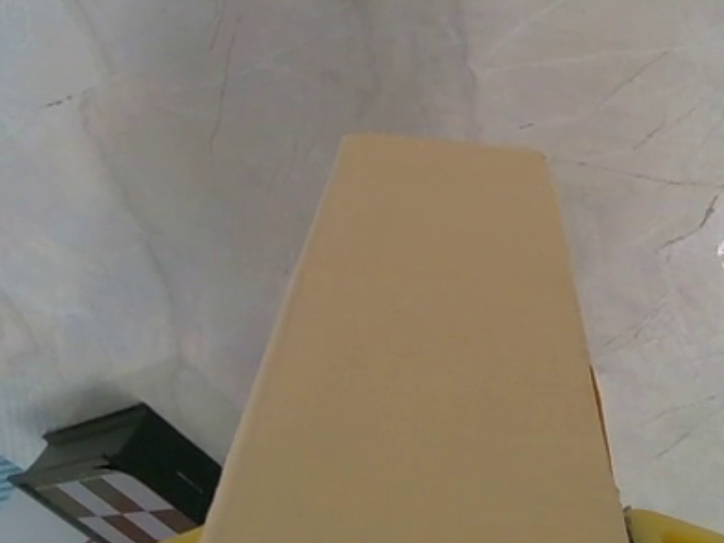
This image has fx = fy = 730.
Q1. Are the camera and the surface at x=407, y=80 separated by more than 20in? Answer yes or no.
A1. no

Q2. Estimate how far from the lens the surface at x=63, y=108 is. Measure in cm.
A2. 30.9

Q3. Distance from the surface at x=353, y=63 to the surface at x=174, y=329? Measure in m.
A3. 0.217

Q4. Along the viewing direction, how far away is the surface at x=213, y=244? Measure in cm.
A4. 33.0

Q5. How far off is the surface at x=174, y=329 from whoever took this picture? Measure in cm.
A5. 39.9

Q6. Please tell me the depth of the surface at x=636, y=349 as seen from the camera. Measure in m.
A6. 0.263

